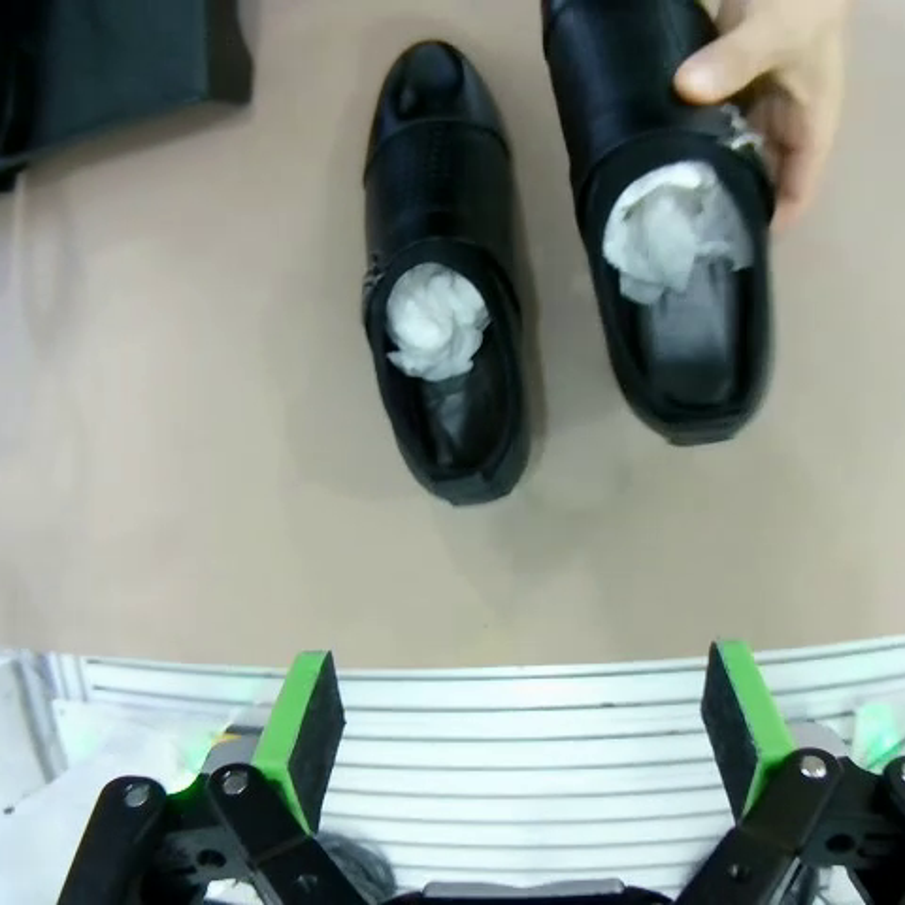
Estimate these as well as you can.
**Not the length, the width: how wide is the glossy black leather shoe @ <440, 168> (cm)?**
roughly 7.2 centimetres

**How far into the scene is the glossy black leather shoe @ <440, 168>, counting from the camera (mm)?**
roughly 338 millimetres

